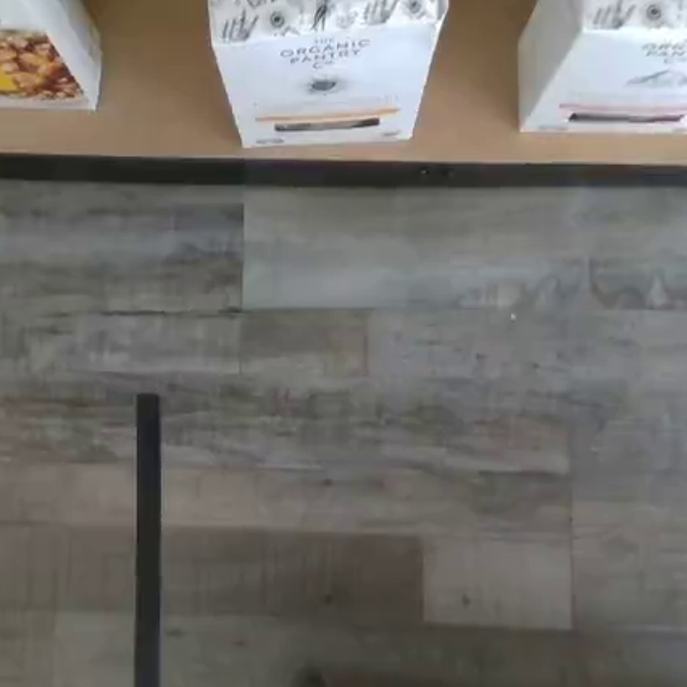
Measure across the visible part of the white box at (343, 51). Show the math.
Physical span ~ 12.1 cm
Endpoints: (215, 51), (433, 51)
Span in pixels = 433 - 215 = 218 px
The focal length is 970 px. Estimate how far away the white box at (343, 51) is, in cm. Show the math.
Distance from the camera = focal length * physical span / span in pixels = 970 * 12.1 / 218 = 53.8 cm
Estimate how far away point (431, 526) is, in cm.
72.8
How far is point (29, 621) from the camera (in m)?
0.748
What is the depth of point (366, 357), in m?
0.745
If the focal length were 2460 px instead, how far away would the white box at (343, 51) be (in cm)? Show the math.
Distance from the camera = focal length * physical span / span in pixels = 2460 * 12.1 / 218 = 136.5 cm
